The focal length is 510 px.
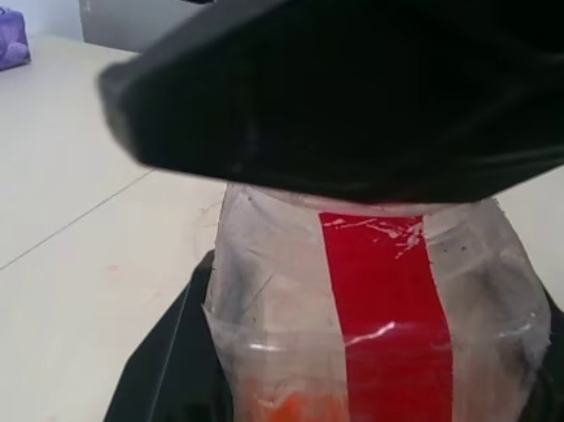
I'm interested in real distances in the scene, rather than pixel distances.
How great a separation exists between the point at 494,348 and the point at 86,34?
89.3 cm

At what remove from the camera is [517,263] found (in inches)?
2.51

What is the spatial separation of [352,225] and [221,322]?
2.0cm

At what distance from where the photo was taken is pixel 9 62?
1.969 feet

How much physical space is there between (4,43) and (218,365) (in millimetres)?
643

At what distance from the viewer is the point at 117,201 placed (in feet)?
1.188

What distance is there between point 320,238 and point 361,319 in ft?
0.035

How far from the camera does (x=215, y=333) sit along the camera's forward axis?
0.063 meters

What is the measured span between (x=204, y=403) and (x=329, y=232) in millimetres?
24

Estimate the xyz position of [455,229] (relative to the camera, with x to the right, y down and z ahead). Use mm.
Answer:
(21, 2, 62)

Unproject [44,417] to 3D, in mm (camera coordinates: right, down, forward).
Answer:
(-96, 84, 212)

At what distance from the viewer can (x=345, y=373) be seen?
57 mm

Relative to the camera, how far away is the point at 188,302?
70 mm

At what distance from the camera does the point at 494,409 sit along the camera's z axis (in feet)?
0.195

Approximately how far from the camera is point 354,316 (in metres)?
0.057

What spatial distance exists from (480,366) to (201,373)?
0.032m

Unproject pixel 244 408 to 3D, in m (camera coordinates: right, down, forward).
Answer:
(-0.004, 0.024, 0.062)

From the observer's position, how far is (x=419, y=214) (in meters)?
0.060
